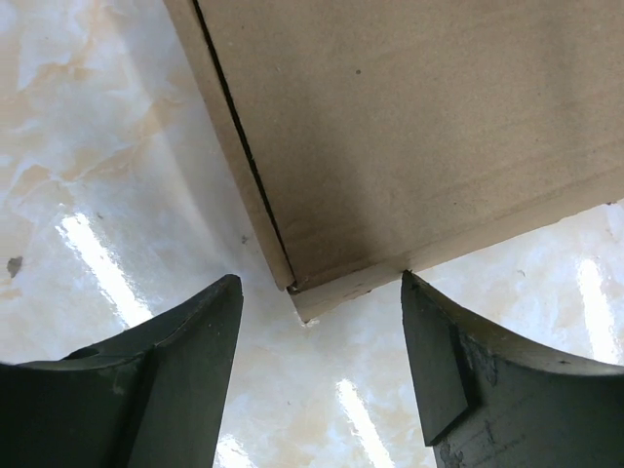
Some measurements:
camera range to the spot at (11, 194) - 135 mm.
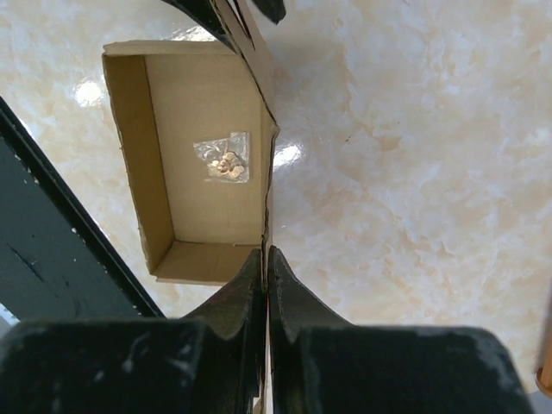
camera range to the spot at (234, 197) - 297 mm.
